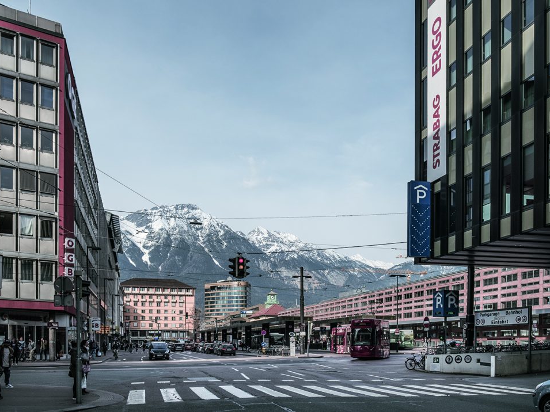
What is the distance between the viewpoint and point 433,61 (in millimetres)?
39092

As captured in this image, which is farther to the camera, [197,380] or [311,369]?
[311,369]

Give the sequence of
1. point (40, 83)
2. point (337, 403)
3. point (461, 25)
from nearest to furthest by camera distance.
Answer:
point (337, 403) → point (461, 25) → point (40, 83)

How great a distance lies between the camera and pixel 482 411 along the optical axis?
667 inches

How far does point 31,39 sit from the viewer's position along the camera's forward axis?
5600 cm

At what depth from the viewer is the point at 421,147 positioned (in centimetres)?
4056

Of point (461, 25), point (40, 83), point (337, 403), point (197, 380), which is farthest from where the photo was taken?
point (40, 83)

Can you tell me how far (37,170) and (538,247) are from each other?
132ft

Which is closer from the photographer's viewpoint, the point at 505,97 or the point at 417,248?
the point at 505,97

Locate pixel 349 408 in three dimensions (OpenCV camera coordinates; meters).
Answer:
(2.02, 5.45, 17.60)

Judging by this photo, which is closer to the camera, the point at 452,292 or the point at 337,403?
the point at 337,403

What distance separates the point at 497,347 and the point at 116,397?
2118 centimetres

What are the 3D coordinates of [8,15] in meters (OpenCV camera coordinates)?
(-22.47, -16.13, 55.09)

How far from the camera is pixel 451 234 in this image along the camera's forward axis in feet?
116

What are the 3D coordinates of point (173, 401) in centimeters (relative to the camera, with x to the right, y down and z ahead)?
(-312, 600, 1997)

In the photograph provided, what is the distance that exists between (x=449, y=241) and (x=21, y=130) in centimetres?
3694

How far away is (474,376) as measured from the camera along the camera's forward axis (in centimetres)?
3291

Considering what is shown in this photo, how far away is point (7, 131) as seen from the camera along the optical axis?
5384cm

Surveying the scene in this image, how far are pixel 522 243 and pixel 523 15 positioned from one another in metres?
10.6

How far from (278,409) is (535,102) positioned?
18.0 metres

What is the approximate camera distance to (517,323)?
33.7 meters

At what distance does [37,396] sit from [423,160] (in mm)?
26461

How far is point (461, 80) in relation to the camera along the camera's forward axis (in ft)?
117
